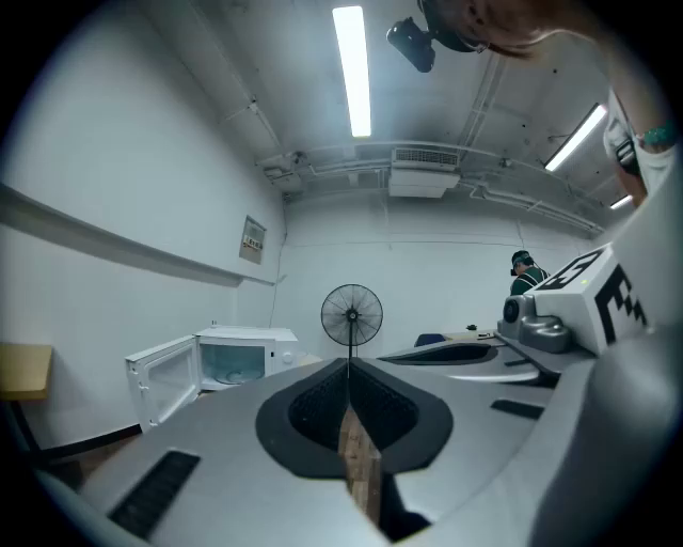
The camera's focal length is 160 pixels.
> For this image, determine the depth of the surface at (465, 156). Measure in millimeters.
From where the picture was taken, the surface at (465, 156) is about 1678 mm away.
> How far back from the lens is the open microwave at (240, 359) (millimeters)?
The open microwave at (240, 359) is at a depth of 739 mm.
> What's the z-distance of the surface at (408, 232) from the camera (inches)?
The depth of the surface at (408, 232) is 93.3 in.
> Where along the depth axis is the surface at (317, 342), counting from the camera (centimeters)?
The estimated depth of the surface at (317, 342) from the camera is 221.0 cm.
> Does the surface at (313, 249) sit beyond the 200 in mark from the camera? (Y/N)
N.
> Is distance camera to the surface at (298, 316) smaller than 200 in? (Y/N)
Y.
